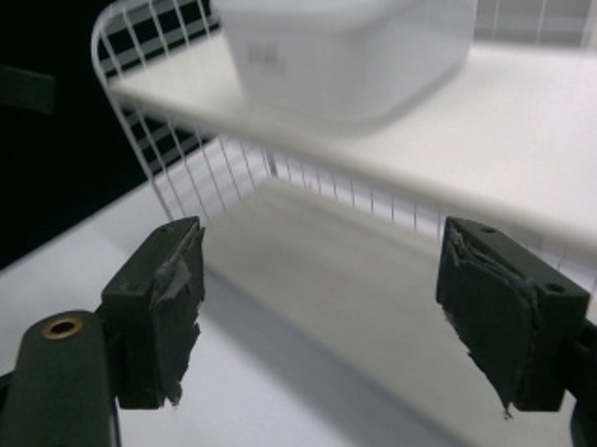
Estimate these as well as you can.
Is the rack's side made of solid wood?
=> No, the rack's side is a thin wire grid.
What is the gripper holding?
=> The gripper isn't holding anything; its jaws are open and empty.
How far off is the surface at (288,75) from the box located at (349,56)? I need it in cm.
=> ~4.4 cm.
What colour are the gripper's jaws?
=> Black or dark grey
